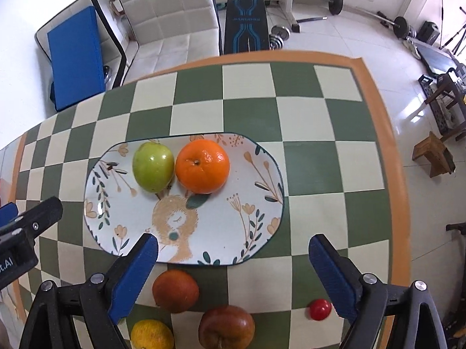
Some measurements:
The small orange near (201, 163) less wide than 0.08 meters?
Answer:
Yes.
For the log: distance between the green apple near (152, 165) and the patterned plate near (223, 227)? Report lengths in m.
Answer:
Roughly 0.112 meters.
